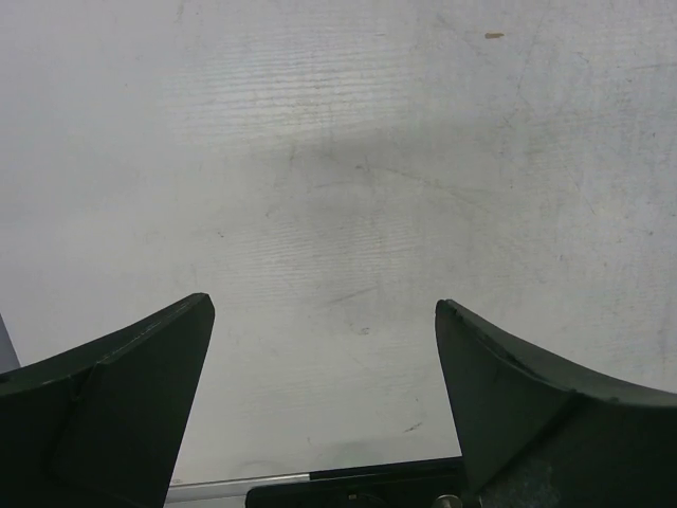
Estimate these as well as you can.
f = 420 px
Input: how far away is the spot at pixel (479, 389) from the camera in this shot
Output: 10.3 cm
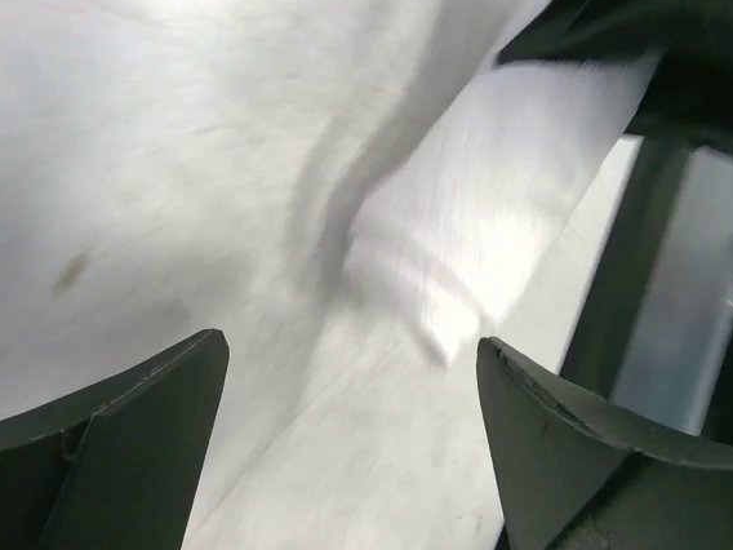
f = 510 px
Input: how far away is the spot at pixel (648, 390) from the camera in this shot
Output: 56.7 cm
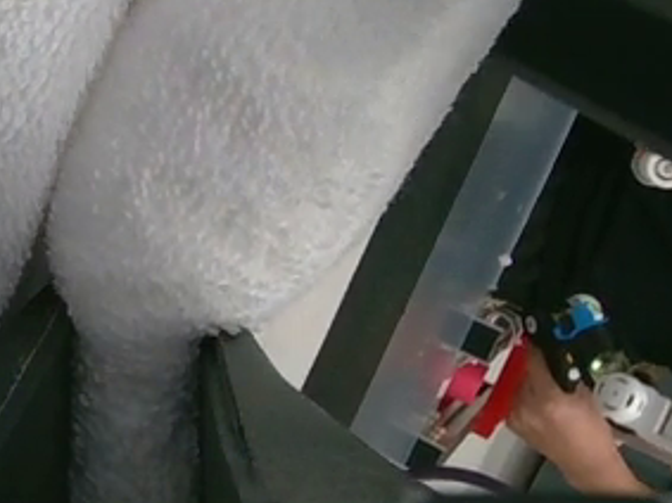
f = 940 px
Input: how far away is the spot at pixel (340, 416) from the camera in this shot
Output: 47.8 cm
